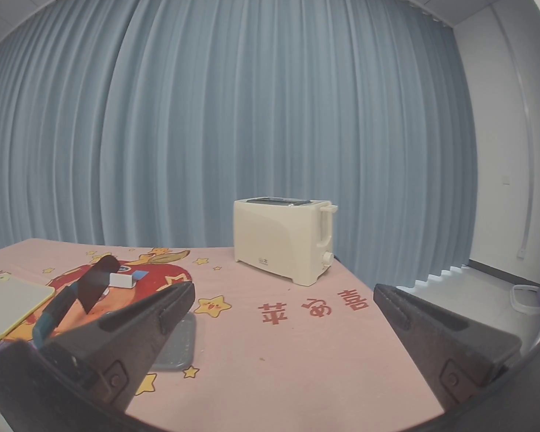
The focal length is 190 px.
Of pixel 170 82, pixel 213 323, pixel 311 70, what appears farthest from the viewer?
pixel 311 70

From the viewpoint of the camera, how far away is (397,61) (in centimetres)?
96.3

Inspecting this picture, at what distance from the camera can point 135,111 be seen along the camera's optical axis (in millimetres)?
850

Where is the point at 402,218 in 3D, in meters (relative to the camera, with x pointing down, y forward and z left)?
(0.040, 1.213, -0.960)

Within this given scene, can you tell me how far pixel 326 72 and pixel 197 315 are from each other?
4.301 ft

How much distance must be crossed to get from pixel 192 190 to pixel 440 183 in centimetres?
180.9

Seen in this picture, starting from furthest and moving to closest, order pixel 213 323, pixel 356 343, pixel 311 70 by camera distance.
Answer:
pixel 311 70 → pixel 213 323 → pixel 356 343

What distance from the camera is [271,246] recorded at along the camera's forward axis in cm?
39.6

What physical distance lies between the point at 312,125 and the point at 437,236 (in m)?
1.45

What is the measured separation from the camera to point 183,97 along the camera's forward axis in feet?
2.93

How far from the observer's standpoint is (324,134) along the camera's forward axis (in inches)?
40.38

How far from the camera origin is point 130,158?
2.979 ft

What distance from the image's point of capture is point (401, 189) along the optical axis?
45.87 inches

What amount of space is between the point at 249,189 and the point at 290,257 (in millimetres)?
728

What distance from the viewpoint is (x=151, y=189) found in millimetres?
998

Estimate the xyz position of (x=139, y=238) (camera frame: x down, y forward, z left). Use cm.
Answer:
(14.6, 100.7, 75.3)

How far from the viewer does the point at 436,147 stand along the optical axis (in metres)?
1.13

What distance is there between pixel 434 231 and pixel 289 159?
53.60 inches

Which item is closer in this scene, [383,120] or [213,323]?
[213,323]

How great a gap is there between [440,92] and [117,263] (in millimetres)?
2228

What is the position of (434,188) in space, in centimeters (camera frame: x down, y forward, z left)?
(-18.5, 119.7, -131.0)

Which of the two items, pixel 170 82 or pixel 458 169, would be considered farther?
pixel 458 169
